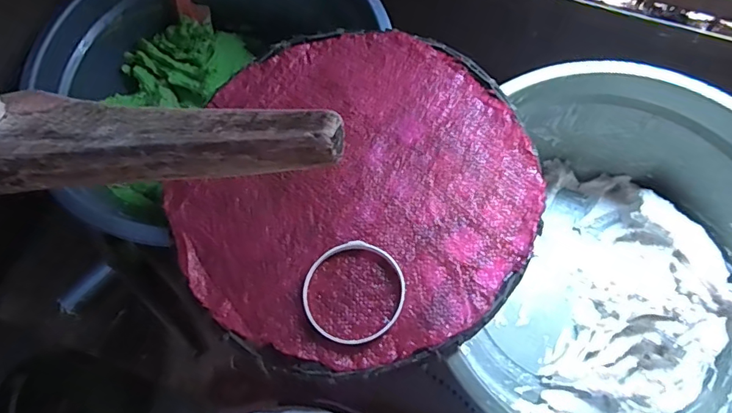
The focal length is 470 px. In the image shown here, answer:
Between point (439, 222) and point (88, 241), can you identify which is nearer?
point (439, 222)

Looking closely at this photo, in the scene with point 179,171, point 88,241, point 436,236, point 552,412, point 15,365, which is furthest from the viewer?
point 15,365

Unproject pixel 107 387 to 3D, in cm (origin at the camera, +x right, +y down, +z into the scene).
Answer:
(-59.6, 41.5, 107.7)

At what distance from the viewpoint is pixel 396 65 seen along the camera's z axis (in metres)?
0.505

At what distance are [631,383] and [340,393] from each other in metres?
0.341

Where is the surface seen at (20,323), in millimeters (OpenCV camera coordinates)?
(-447, 151, 606)

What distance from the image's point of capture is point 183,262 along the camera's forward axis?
16.76 inches

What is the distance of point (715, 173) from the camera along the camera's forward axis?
53.9cm

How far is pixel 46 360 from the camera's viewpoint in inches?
40.52

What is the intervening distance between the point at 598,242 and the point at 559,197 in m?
0.076

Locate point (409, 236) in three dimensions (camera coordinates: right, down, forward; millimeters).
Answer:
(41, 28, 439)

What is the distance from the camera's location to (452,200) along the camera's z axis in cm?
45.1

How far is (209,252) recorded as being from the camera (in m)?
0.437

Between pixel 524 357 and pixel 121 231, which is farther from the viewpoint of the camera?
pixel 524 357

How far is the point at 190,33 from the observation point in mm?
657

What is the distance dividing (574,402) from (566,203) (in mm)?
254

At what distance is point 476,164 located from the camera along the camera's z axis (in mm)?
462

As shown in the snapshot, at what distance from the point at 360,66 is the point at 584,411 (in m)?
0.465

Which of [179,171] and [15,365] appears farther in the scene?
[15,365]

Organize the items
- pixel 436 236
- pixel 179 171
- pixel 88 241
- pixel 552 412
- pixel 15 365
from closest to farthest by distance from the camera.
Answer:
pixel 179 171
pixel 436 236
pixel 552 412
pixel 88 241
pixel 15 365

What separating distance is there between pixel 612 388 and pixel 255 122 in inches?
21.54

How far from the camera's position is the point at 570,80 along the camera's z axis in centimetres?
51.9

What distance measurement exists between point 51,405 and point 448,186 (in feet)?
3.486
